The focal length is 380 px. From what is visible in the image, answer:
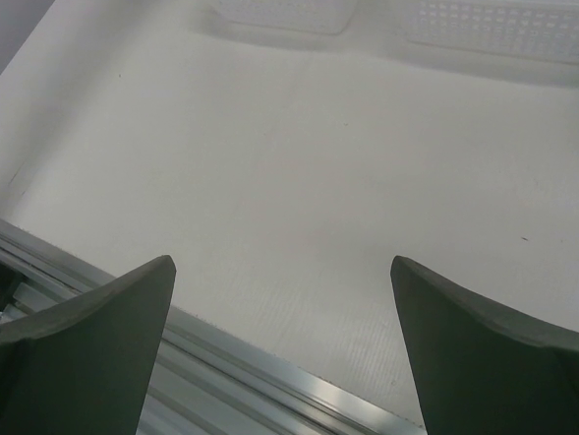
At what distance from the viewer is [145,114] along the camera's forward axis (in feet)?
1.815

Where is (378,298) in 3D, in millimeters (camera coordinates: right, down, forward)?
(86, 77, 371)

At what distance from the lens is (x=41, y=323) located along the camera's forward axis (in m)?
0.082

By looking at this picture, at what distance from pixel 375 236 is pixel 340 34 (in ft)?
0.942

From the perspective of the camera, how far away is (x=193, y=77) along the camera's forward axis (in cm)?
55.7

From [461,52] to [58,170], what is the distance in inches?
22.07

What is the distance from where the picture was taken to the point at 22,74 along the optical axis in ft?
2.243

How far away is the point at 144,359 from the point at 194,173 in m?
0.387

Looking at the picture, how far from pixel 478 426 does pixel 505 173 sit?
0.360m

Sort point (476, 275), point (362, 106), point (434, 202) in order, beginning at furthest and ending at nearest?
point (362, 106)
point (434, 202)
point (476, 275)

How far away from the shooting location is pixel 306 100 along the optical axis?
0.486 metres

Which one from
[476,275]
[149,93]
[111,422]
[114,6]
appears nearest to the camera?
[111,422]

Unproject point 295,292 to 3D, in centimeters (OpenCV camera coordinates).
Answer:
(0.6, 7.6, 39.4)

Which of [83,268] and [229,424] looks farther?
[83,268]

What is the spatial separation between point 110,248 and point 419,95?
413 millimetres

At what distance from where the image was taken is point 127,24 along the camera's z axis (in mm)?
653

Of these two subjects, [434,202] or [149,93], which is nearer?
[434,202]

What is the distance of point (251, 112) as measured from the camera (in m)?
0.502

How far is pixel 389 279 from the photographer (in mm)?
376

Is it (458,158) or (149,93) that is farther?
(149,93)

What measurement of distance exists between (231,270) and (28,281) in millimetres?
283

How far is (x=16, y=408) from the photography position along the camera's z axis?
0.065 m

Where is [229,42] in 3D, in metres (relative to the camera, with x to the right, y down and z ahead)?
(-0.088, -0.256, 0.565)
